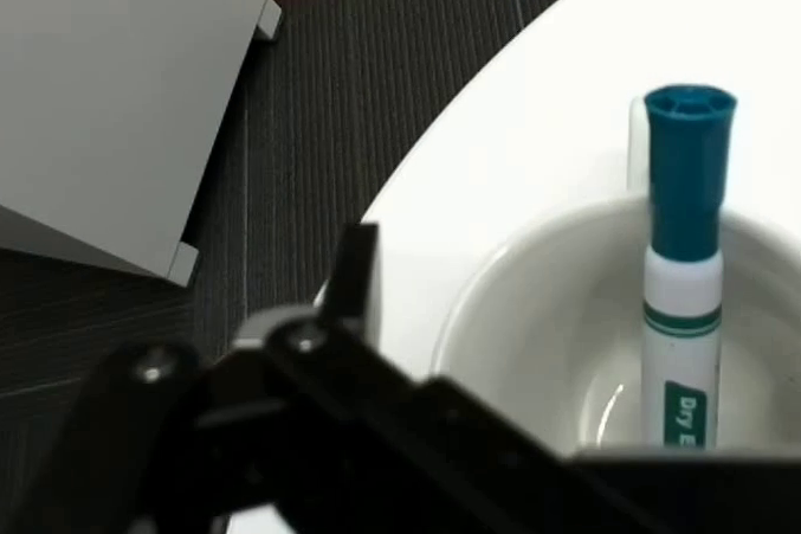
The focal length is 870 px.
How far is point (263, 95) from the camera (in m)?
1.259
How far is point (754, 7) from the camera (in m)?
0.299
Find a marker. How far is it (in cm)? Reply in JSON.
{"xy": [691, 110], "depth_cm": 17.0}
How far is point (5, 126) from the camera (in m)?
0.880
